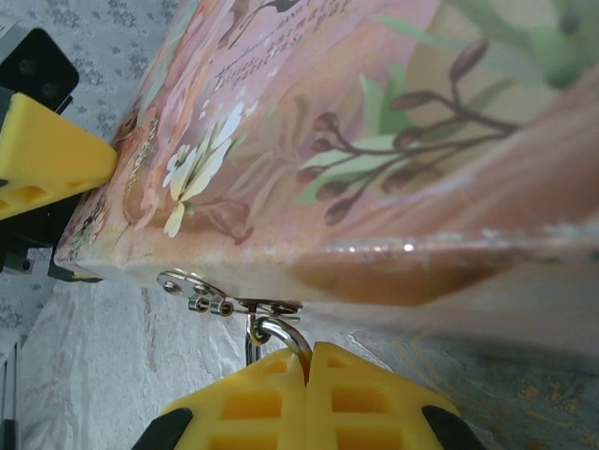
> How far off is the metal hasp at 210,300 from whoever took this picture? Reply in plain English.
Close to 8.7 centimeters.
> How far from the camera would you say pixel 162,303 is? Reply in plain English.
Somewhere near 26.7 centimeters.
> How far does pixel 69,134 lie from the point of view of this shot? Reply in plain English.
Somewhere near 14.0 centimeters.
